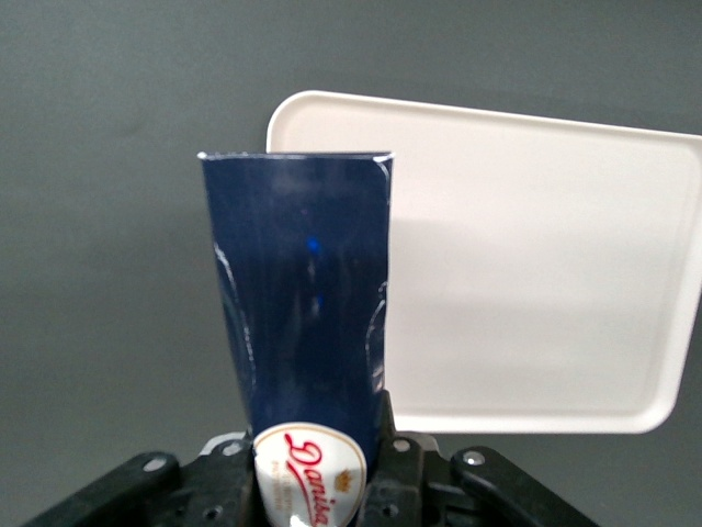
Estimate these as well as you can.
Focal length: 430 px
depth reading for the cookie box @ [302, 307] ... 9.6 cm.
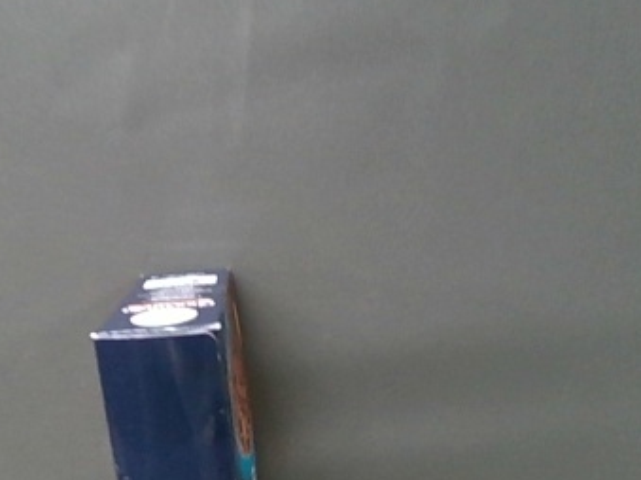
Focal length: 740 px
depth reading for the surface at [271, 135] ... 35.9 cm.
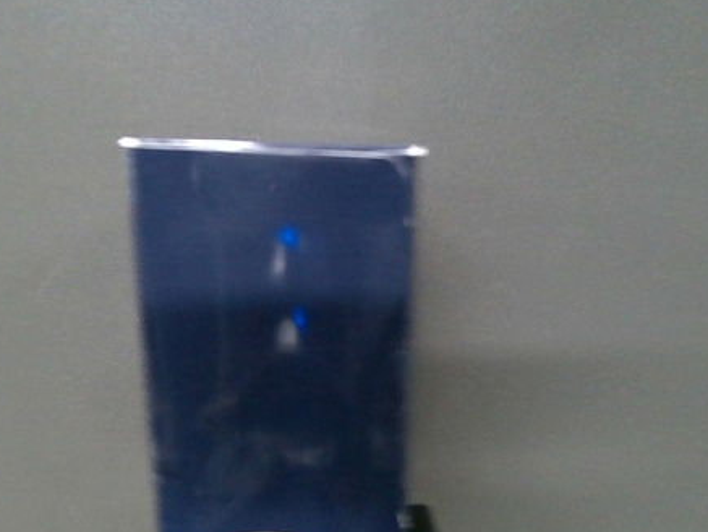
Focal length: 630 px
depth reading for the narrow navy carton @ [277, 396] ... 9.8 cm.
